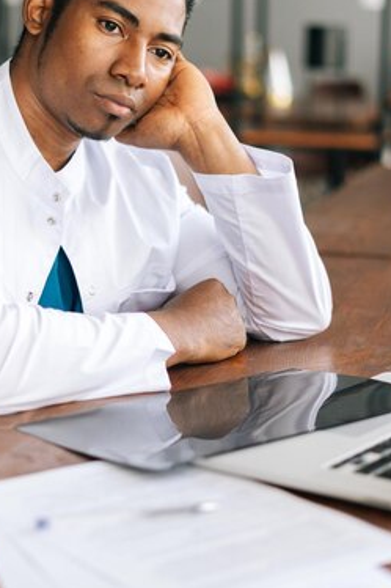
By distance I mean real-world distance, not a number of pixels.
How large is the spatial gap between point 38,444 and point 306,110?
6879 millimetres

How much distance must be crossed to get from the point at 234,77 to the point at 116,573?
5589mm

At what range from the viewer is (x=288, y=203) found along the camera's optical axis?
5.19 feet

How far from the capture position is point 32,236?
1455mm

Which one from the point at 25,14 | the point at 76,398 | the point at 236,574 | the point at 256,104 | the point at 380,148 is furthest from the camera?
the point at 256,104

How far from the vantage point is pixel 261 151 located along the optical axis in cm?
160

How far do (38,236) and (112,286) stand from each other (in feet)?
0.49

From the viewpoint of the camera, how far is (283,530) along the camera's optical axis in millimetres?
848

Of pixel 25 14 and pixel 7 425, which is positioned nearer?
pixel 7 425

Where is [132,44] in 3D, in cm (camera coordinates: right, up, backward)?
(-8, 30, -146)

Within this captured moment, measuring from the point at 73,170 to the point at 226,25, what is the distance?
819cm

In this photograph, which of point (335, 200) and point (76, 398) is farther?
point (335, 200)

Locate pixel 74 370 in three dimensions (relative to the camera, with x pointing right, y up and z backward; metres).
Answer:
(-0.12, -0.07, -1.20)

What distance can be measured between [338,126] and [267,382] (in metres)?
5.68

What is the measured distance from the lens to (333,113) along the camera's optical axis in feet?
25.0

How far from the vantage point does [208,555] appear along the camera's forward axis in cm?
80

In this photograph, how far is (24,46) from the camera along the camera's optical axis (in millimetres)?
1558

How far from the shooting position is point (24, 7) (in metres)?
1.53

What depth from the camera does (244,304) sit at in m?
1.59

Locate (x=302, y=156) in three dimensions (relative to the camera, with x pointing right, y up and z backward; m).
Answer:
(0.67, 0.86, -7.64)

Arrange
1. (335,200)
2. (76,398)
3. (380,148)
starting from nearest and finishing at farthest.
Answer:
(76,398) → (335,200) → (380,148)

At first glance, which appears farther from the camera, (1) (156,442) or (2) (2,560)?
(1) (156,442)

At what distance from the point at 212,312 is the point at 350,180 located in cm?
198
